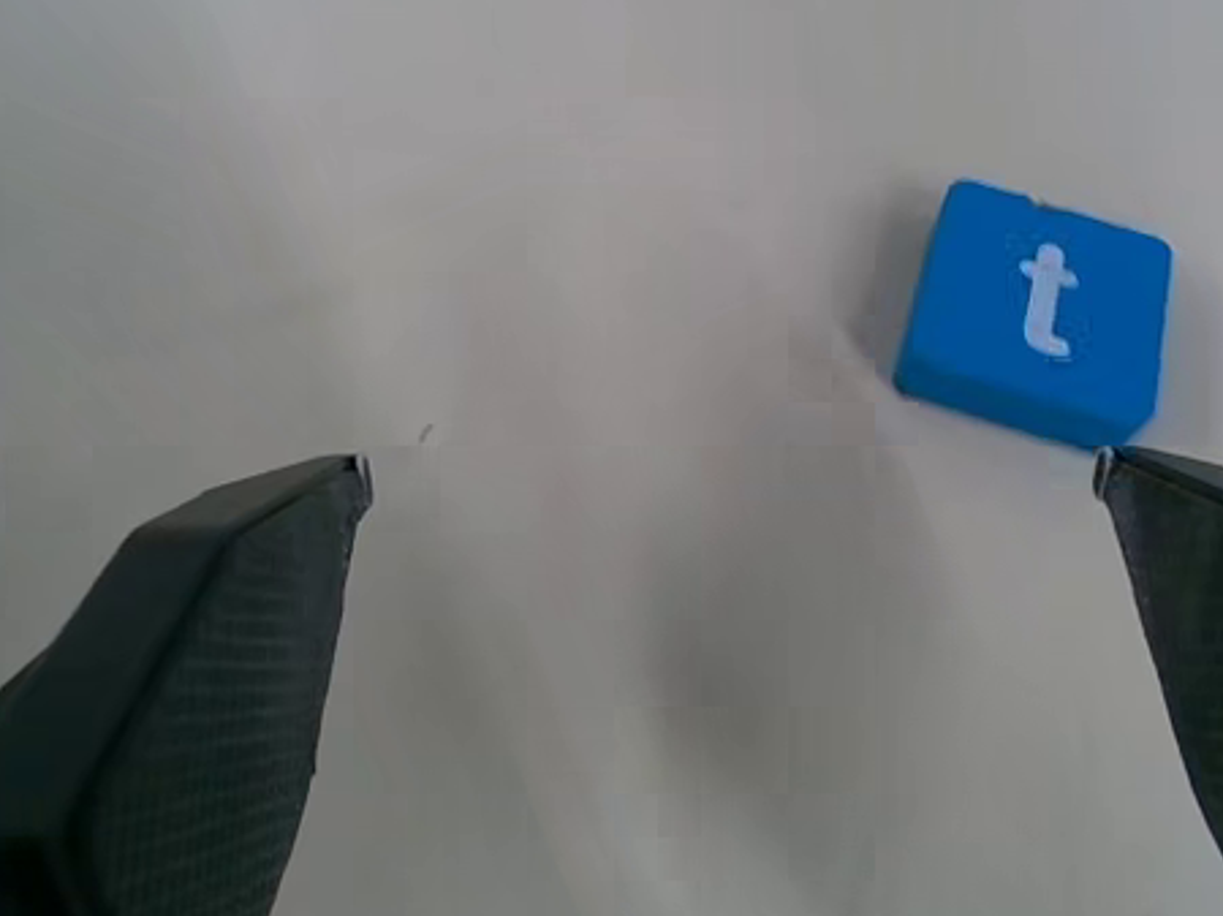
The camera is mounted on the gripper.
the blue block width estimate: 1.2 inches
